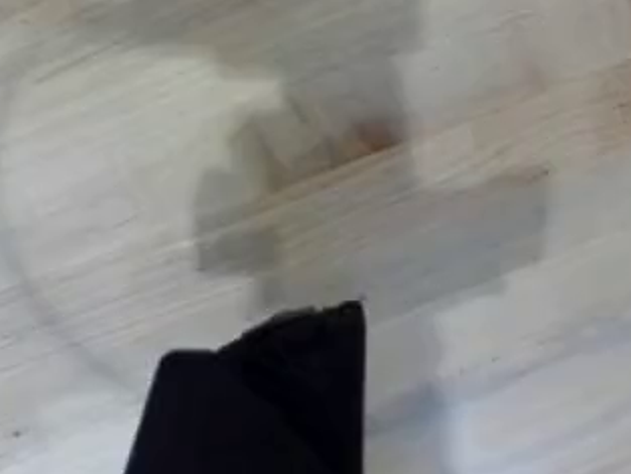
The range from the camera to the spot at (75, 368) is 40.5 cm.
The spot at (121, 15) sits 37.6 cm from the camera.
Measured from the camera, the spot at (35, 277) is 39.4 cm away.
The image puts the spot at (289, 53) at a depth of 38.6 cm.
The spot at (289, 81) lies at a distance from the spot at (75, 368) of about 19.2 cm.
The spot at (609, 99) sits 40.5 cm from the camera.
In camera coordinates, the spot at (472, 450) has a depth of 43.5 cm.
